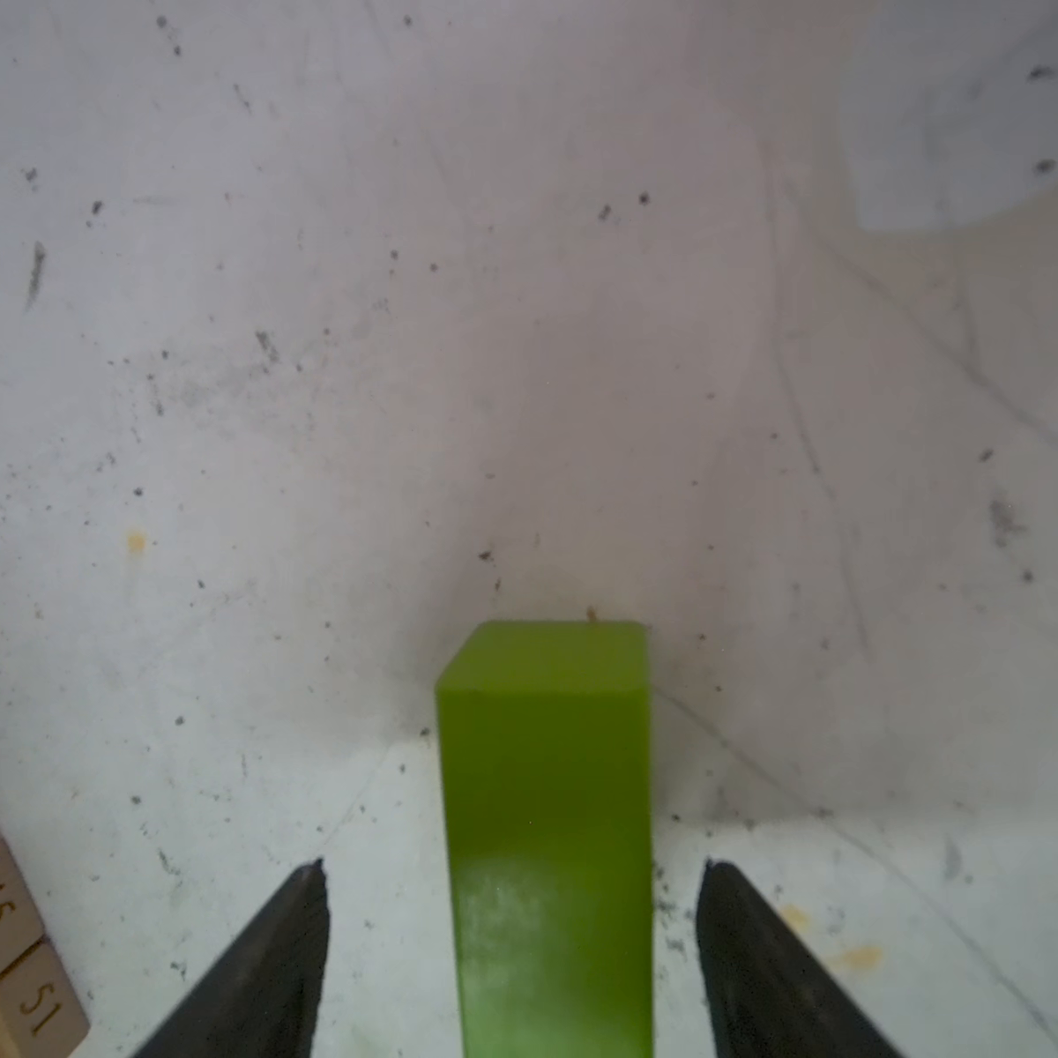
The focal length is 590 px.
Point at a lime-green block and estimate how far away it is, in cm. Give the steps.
Position in the image: (539, 689)
Edges: (447, 841), (650, 839)
Span in the image = sqrt((650 - 447)^2 + (841 - 839)^2) = 203 px
True span: about 2.8 cm
Depth = focal length * true span / span in the image = 590 * 2.8 / 203 = 8.1 cm
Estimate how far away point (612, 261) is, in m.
0.094
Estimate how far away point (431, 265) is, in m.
0.099
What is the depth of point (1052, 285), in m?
0.084
